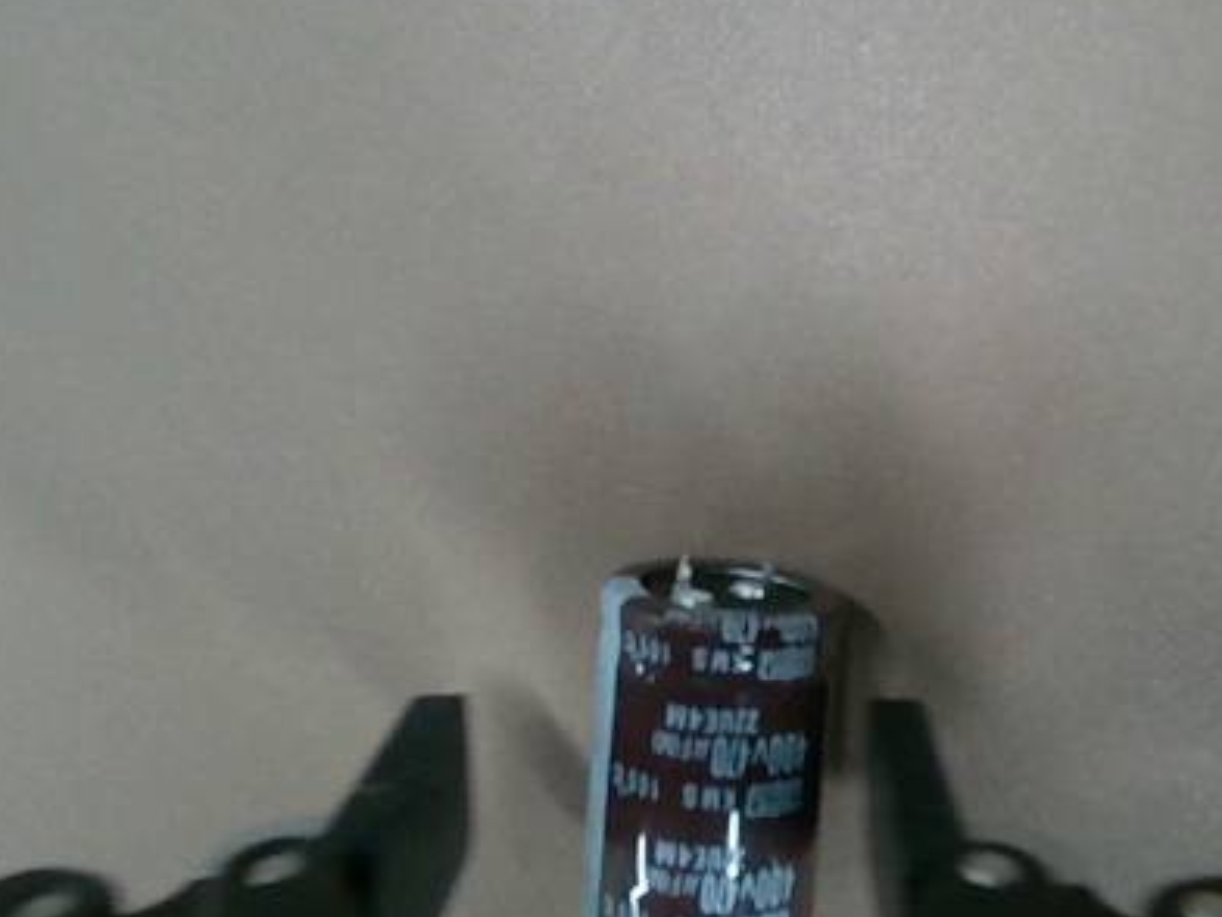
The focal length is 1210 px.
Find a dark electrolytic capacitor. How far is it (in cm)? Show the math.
Pixel: (718, 650)
Opposite edges: (593, 767), (816, 792)
Size in pixels = √((816 − 593)² + (792 − 767)²) = 224 px
Real size ≈ 2.7 cm
Depth = focal length × real size / size in pixels = 1210 × 2.7 / 224 = 14.6 cm
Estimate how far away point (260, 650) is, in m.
0.18
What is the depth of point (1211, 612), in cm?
15.5
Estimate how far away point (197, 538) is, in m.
0.18
